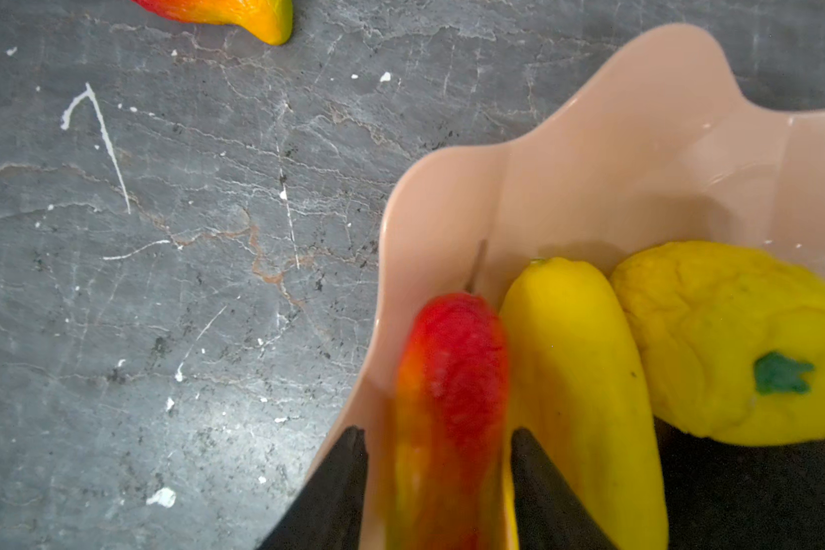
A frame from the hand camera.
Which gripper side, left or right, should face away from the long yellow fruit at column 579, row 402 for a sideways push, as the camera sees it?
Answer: Left
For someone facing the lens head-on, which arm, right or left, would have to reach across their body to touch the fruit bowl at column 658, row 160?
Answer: Right
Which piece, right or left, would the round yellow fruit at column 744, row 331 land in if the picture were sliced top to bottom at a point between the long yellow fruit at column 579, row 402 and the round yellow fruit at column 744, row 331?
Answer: Right
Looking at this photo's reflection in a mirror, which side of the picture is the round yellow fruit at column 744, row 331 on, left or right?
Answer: Left
